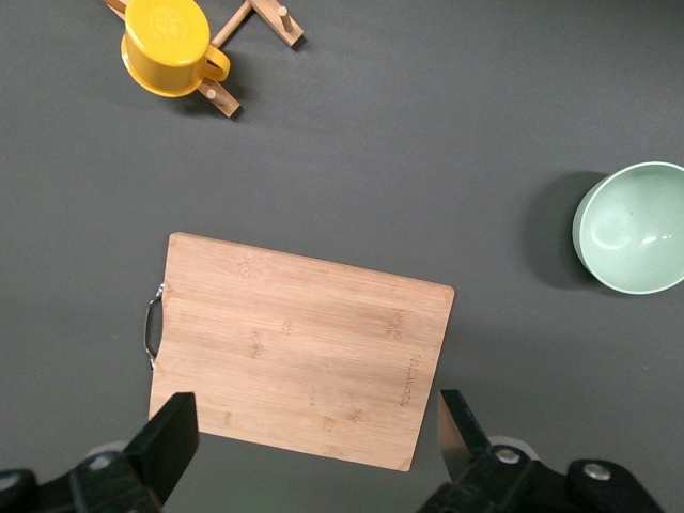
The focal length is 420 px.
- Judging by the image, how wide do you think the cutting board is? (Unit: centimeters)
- 32.9cm
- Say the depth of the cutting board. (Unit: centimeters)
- 49.6cm
